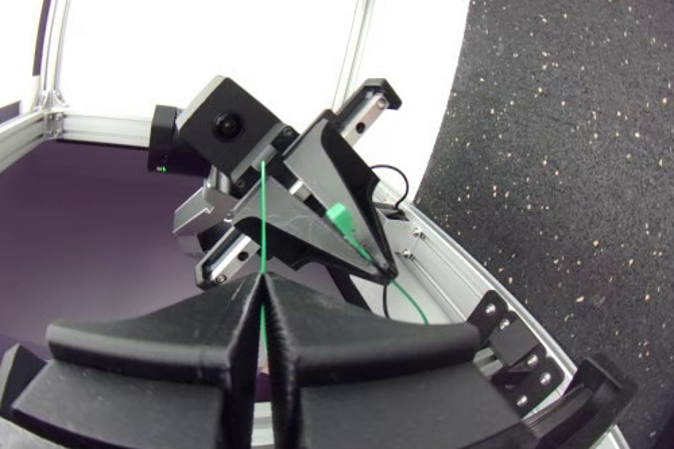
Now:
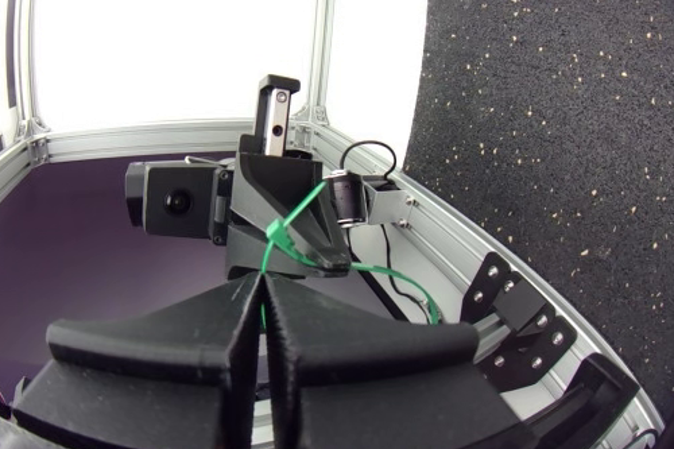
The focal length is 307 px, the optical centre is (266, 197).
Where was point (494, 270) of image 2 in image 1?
[491, 308]
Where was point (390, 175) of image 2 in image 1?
[400, 206]
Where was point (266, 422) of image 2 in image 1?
[266, 424]
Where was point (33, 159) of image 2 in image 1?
[46, 132]
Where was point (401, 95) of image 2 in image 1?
[422, 129]
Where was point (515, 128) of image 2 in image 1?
[529, 175]
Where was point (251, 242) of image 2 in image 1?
moved
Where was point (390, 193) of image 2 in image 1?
[399, 223]
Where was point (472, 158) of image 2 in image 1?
[484, 199]
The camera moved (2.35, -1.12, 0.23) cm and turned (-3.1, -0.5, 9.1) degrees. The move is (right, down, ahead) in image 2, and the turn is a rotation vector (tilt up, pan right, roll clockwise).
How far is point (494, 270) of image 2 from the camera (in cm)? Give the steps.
In image 1: (491, 308)
Lens distortion: too large to triangulate
Depth ≈ 27.1 cm
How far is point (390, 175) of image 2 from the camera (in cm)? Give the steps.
In image 1: (400, 206)
Lens distortion: too large to triangulate
Depth ≈ 47.6 cm
